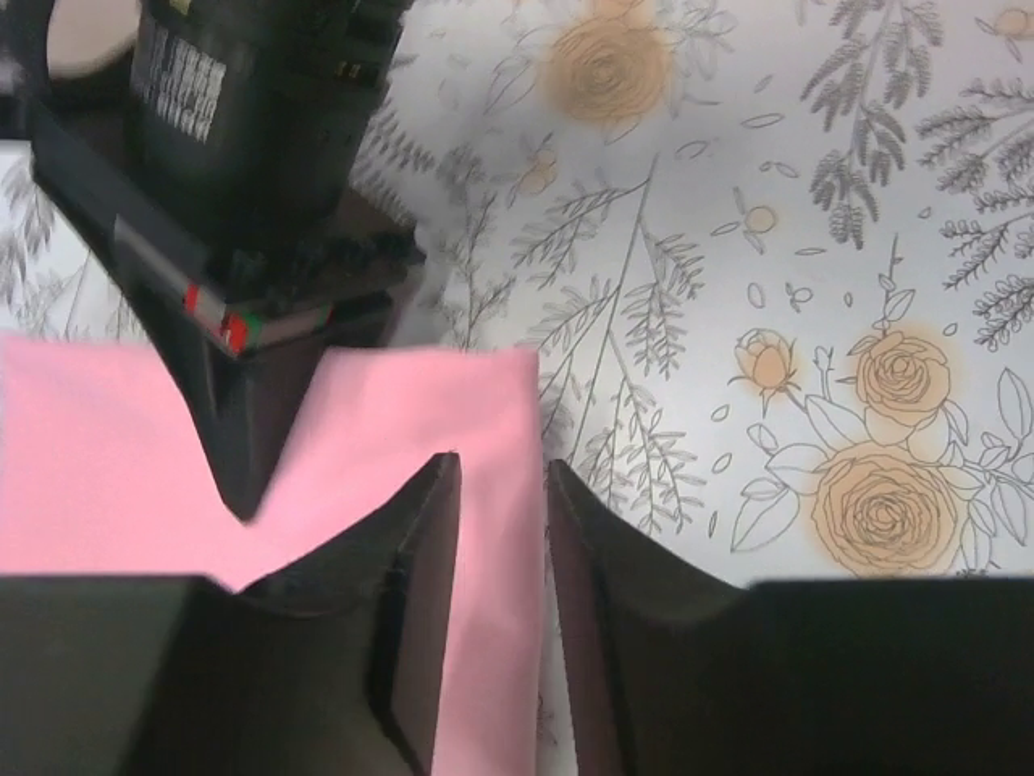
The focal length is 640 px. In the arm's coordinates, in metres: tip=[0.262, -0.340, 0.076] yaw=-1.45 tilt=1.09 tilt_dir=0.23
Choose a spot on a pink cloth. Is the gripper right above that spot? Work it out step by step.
Pink cloth: at (105, 485)
Where the gripper would land: (538, 484)
Error right in the image ≈ -0.145 m
Error up in the image ≈ -0.001 m
Image right, in the arm's axes = (cos(yaw), sin(yaw)) = (cos(-1.45), sin(-1.45)) = (0.121, -0.993)
Image up, in the arm's axes = (-sin(yaw), cos(yaw)) = (0.993, 0.121)
Move = error right × image right + error up × image up = -0.145 × (0.121, -0.993) + (-0.001) × (0.993, 0.121) = (-0.019, 0.144) m
New position = tip + move = (0.262, -0.340) + (-0.019, 0.144) = (0.243, -0.196) m
Distance to move = √((-0.019)² + 0.144²) = 0.145 m
Lined up (within 0.02 m)? 0.145 ≥ 0.02, so no
